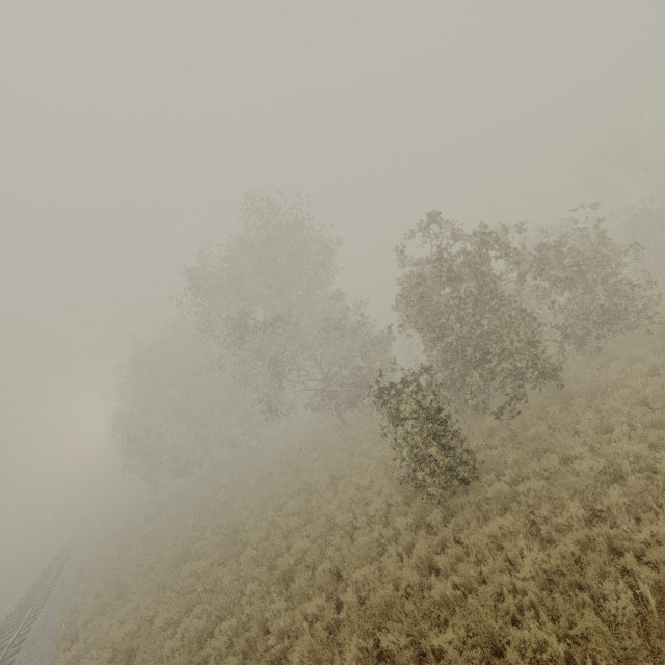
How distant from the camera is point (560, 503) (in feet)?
21.9

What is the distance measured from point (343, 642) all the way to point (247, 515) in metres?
11.4

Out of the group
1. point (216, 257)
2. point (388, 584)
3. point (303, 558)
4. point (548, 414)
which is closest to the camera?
point (388, 584)

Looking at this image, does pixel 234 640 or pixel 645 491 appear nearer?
pixel 645 491

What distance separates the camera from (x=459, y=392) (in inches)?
527

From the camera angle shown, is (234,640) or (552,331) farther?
(552,331)

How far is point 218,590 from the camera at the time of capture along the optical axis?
10.8 m

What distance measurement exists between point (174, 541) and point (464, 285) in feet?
65.9

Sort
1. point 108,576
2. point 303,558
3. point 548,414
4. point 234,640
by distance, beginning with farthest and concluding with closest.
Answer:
1. point 108,576
2. point 548,414
3. point 303,558
4. point 234,640

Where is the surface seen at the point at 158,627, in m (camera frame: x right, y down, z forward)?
(-5.31, 8.99, 10.15)

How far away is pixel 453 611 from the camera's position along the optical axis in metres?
6.09

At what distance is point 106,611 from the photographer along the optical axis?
13.8 m

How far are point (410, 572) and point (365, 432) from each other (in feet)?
46.2

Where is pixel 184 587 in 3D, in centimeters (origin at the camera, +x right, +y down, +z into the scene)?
(-554, 955, 1245)

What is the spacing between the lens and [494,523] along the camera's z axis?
22.0 feet

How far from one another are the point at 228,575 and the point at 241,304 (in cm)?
1316

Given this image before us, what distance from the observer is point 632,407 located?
9289 millimetres

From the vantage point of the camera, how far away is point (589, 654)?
4.21 meters

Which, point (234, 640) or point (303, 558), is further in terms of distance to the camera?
point (303, 558)

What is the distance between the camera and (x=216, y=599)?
1005 centimetres

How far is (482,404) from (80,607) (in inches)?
784

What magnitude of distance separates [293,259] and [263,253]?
2.67 meters
